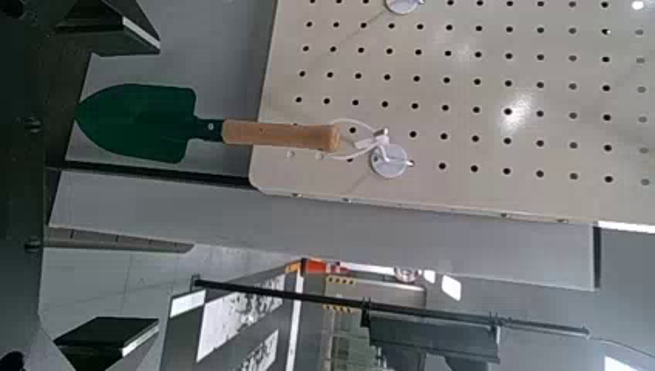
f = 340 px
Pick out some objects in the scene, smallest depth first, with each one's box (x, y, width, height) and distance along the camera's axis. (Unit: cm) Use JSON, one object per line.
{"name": "green garden trowel", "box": [76, 83, 264, 81], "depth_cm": 26.0}
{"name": "white pegboard", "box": [250, 0, 405, 224], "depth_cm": 31.2}

